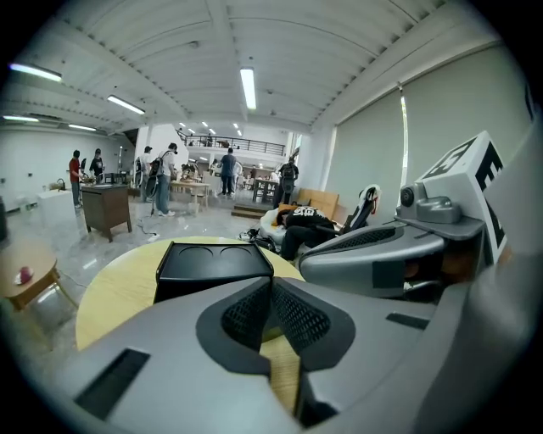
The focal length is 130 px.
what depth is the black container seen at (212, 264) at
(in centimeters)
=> 27
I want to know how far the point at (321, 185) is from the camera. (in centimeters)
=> 294
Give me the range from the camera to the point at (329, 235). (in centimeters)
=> 126
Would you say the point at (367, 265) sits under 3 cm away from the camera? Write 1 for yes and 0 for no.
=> 0
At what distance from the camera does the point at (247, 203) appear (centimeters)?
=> 407
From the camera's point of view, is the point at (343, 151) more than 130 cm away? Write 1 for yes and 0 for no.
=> 1
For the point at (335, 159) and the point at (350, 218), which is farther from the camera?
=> point at (335, 159)
